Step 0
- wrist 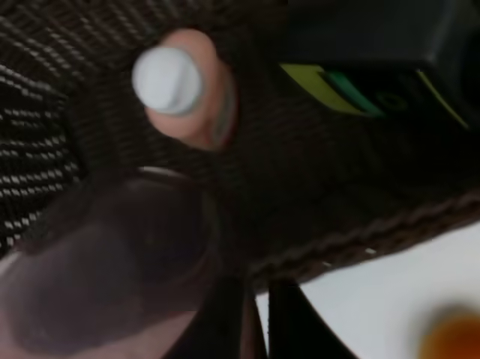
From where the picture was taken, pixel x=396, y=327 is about 27.8 centimetres away.
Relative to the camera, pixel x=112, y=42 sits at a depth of 28.8 centimetres.
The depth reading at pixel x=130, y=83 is 29.7 centimetres.
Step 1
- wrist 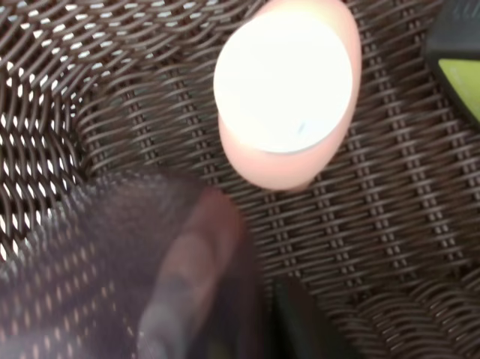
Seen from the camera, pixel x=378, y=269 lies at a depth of 19.2 centimetres.
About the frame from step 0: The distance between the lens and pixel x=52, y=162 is 29.3 centimetres.
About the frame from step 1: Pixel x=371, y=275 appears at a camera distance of 19.2 centimetres.
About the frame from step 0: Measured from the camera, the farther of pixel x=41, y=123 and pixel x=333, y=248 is pixel x=41, y=123.
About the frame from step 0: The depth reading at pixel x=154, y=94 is 17.7 centimetres.
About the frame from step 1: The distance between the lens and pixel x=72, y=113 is 21.8 centimetres.
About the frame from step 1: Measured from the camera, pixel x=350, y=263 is 19.4 centimetres away.
